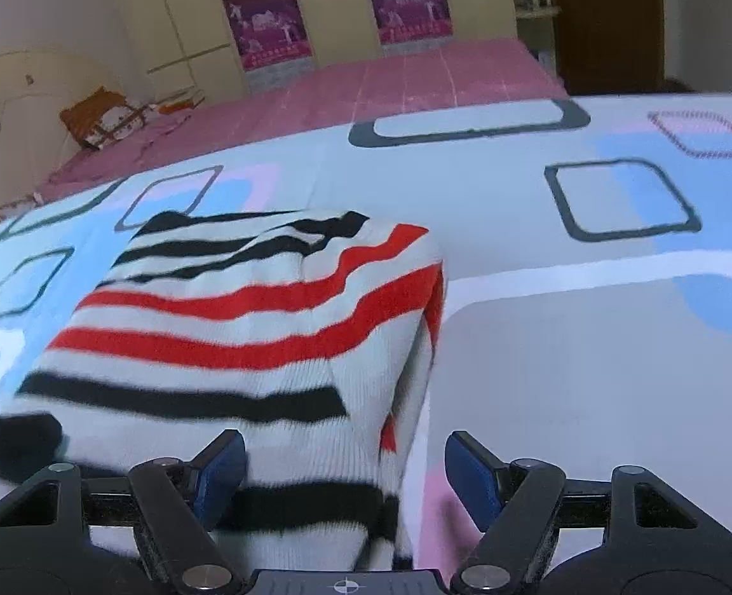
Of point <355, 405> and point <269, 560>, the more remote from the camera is point <355, 405>.
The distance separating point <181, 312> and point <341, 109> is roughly 122.7 centimetres.
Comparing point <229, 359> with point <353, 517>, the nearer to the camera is point <353, 517>.
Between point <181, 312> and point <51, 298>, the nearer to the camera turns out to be point <181, 312>.
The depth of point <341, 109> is 132.9 centimetres.
